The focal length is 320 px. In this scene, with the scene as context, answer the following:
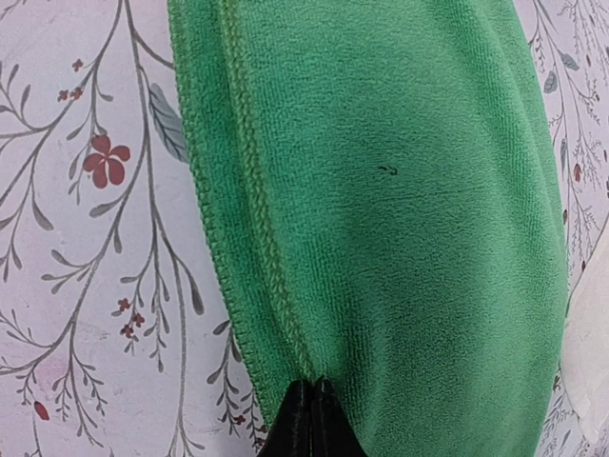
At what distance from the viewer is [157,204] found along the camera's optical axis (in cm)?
8.6

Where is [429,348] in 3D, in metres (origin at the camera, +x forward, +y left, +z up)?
(0.107, -0.045, -0.045)

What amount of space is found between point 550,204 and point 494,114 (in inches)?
2.05

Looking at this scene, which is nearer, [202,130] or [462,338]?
[202,130]

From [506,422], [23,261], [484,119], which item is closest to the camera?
[23,261]

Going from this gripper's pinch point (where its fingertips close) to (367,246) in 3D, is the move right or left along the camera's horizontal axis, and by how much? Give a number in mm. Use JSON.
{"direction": "right", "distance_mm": 17}

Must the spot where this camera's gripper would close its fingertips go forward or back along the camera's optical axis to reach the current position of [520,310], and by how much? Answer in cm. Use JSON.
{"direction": "forward", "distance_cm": 2.5}

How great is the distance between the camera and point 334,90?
0.092 metres

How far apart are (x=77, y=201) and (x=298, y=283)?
7.0 centimetres

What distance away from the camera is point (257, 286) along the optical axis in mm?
92

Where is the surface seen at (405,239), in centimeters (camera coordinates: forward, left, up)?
(10.1, -3.2, -0.4)

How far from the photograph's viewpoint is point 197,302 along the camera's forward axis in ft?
0.298

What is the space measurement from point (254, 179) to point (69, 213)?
0.057 m

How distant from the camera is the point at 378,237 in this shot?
0.323ft

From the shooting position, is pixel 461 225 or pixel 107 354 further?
pixel 461 225

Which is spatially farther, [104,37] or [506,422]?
[506,422]

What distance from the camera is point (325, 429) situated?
0.211ft

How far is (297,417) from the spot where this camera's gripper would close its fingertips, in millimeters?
24

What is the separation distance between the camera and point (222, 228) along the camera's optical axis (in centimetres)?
8.9

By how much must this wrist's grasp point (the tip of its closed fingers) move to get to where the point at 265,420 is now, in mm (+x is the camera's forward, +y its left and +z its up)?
(6, 16, -15)

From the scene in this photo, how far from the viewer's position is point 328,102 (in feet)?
0.300

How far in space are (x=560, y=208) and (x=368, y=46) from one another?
0.374 ft

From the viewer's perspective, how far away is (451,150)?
0.103m

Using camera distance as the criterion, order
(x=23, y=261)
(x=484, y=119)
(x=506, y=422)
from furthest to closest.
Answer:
(x=506, y=422)
(x=484, y=119)
(x=23, y=261)

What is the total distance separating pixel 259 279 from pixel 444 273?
0.208ft

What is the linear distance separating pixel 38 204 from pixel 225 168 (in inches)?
2.38

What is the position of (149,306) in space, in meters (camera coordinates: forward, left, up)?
(0.087, 0.046, -0.024)
